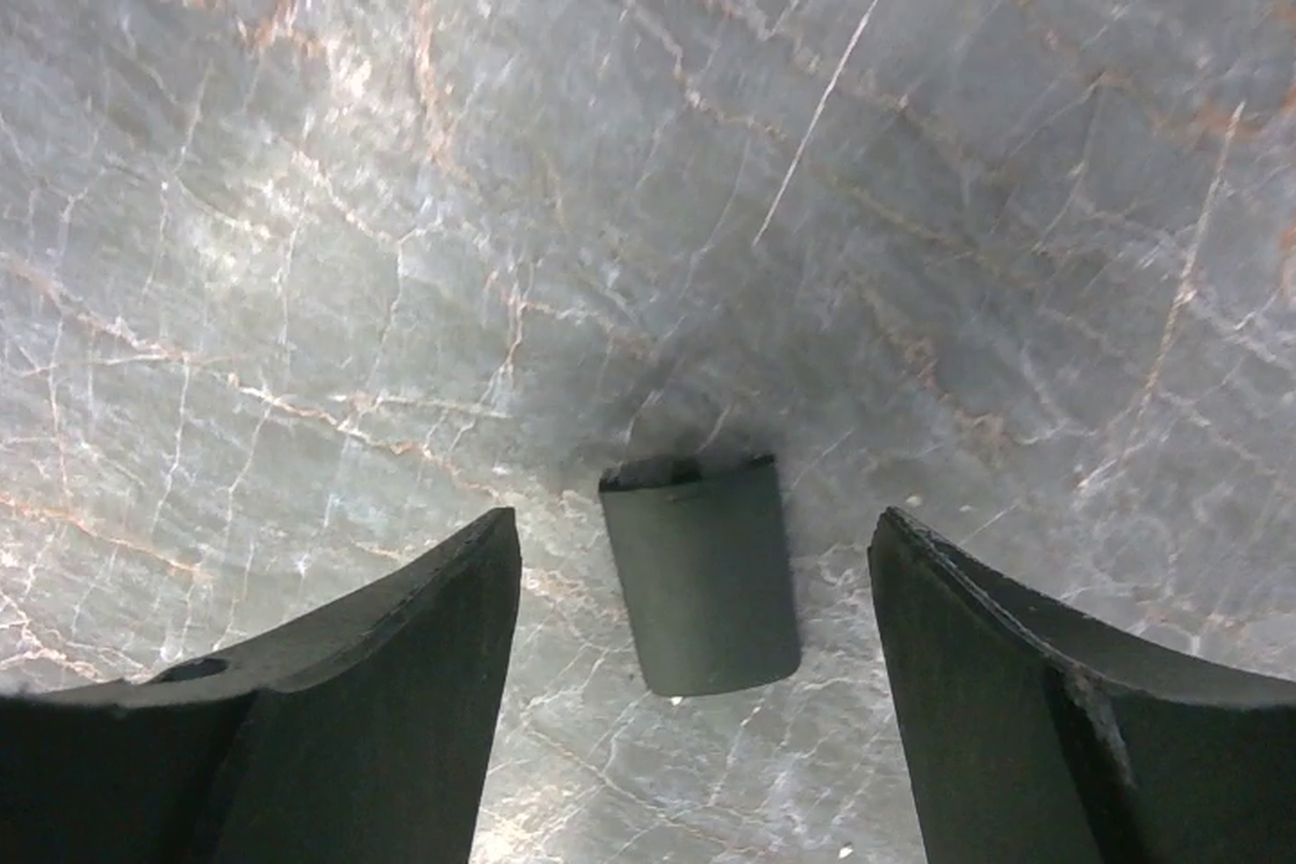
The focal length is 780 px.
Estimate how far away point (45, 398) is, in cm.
15.6
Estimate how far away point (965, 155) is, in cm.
14.5
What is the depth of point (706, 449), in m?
0.166
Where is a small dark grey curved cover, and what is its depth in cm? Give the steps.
Location: (701, 575)
Endpoints: (622, 586), (789, 558)
Span in the image = √((789 - 622)² + (586 - 558)²) = 169 px
Actual span ≈ 3.8 cm
Distance = focal length · actual span / span in the image = 780 · 3.8 / 169 = 17.5 cm
